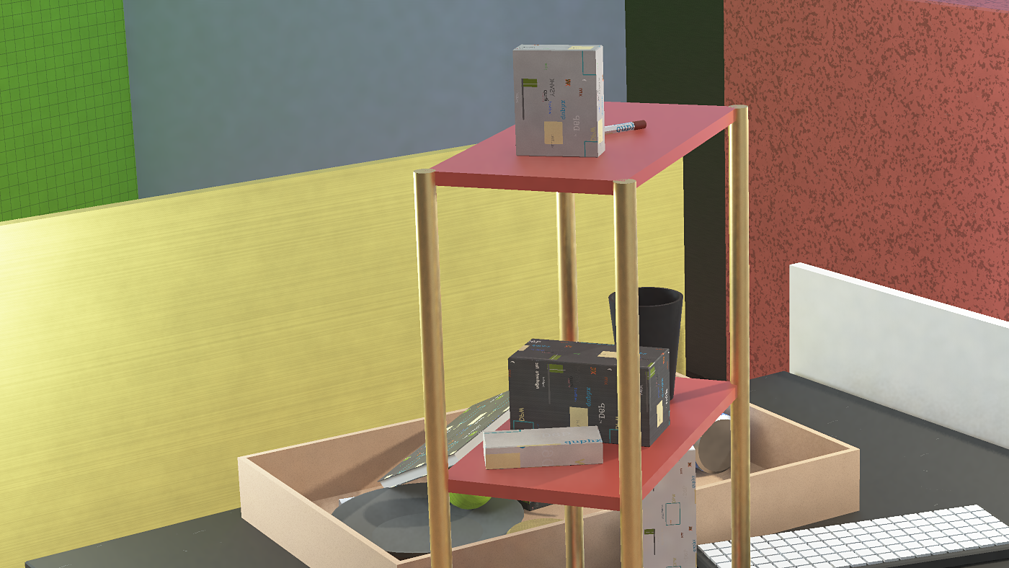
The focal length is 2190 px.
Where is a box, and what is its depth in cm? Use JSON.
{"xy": [558, 100], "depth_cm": 182.4}
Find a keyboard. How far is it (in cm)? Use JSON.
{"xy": [878, 543], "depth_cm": 239.0}
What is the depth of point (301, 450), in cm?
259.2
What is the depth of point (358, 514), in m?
2.526
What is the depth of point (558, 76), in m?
1.819
